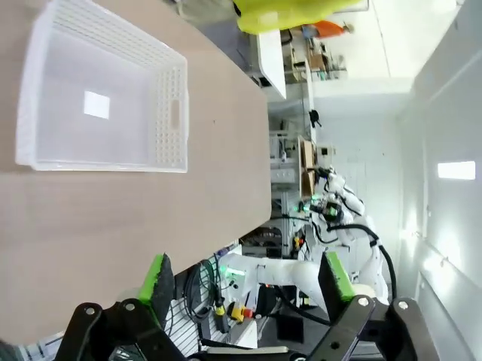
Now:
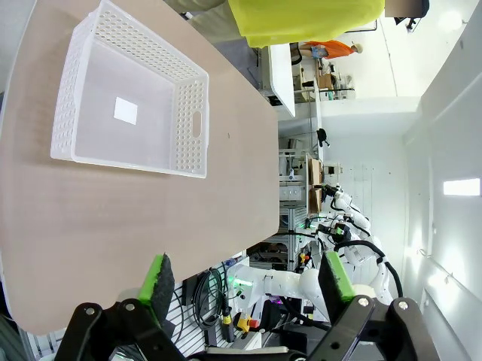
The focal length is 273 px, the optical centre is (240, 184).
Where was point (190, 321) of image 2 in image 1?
[181, 315]
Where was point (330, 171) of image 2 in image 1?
[323, 152]
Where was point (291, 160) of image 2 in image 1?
[283, 142]
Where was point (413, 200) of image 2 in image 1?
[408, 181]
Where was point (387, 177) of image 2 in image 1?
[381, 158]
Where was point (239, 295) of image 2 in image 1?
[231, 285]
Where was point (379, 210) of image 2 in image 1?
[374, 191]
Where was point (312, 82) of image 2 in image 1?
[303, 62]
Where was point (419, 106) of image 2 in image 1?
[412, 87]
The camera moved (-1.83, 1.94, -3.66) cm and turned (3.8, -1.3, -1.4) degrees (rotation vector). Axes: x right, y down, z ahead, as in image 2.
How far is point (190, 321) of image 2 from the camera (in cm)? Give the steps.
Match in image 1: (181, 315)
Lens distortion: too large to triangulate
Estimated depth ≈ 81.0 cm
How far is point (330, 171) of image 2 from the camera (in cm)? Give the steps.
Match in image 1: (323, 152)
Lens distortion: small
Without the rotation = (323, 152) rotated by (-3.8, 1.3, 1.4) degrees = (330, 172)
Shift in y = 172 - 171 = 1 px, too small to triangulate
Estimated depth ≈ 467.3 cm
